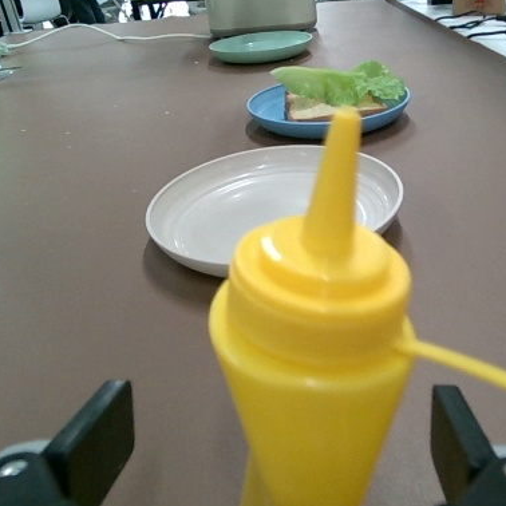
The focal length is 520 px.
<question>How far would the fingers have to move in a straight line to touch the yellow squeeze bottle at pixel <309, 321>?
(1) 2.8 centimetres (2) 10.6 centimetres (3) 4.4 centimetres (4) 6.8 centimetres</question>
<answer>4</answer>
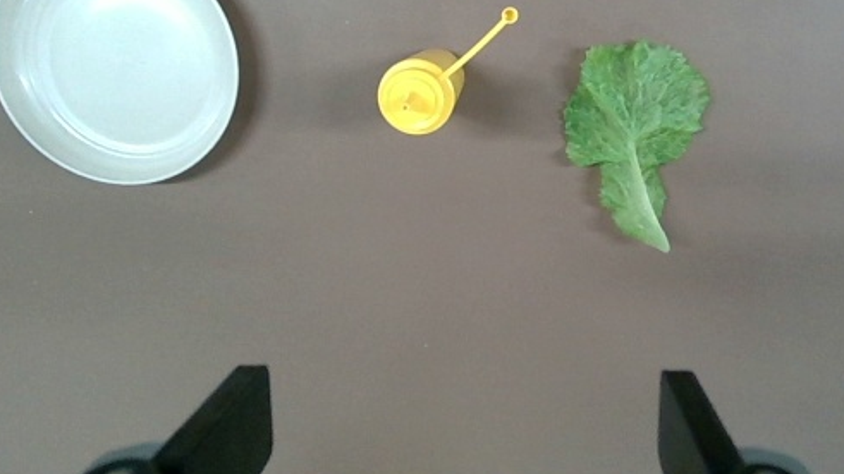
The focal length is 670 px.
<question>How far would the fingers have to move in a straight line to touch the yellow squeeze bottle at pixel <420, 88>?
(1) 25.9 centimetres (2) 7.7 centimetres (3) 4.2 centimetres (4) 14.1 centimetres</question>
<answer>1</answer>
